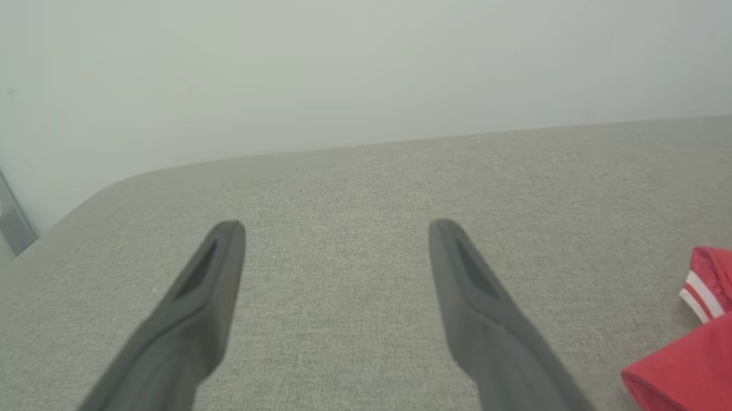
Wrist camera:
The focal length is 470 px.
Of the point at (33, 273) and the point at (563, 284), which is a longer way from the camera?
point at (33, 273)
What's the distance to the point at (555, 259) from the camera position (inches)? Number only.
11.7
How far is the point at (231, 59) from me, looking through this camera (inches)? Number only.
26.9
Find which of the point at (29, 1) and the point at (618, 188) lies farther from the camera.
point at (29, 1)
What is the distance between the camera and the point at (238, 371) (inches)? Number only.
10.1
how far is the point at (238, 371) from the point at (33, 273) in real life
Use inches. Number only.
10.1
